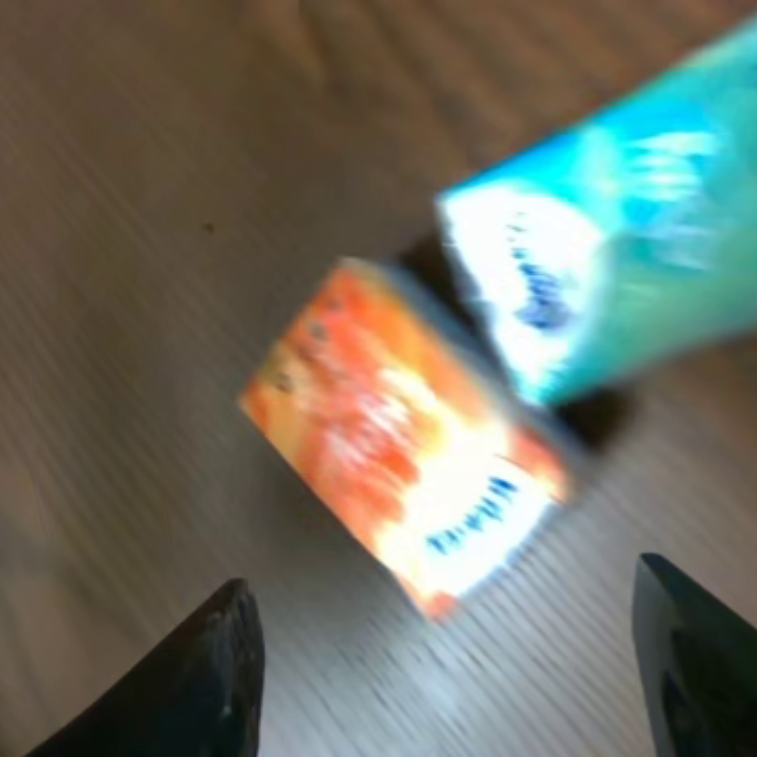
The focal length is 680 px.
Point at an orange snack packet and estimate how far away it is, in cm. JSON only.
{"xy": [417, 451], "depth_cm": 15.0}
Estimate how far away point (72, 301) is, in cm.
22.6
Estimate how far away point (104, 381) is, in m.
0.224
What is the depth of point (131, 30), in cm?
20.5
